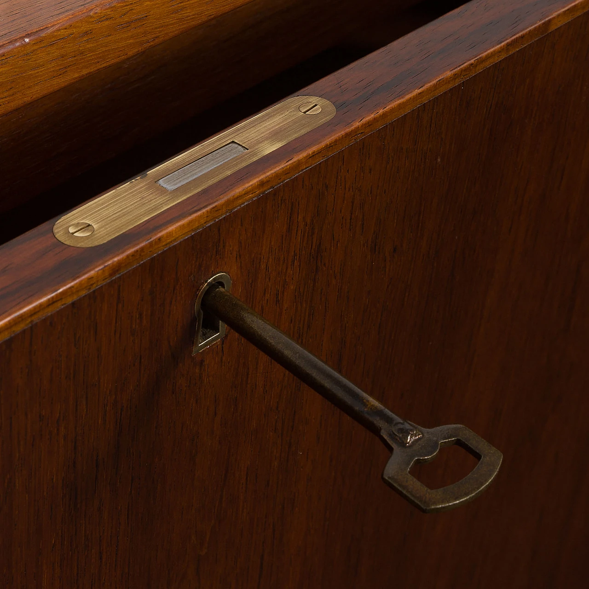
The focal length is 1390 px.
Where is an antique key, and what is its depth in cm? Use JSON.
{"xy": [353, 403], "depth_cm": 25.4}
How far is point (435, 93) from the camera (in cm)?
29.8
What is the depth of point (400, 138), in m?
0.297
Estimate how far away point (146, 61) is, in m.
0.310
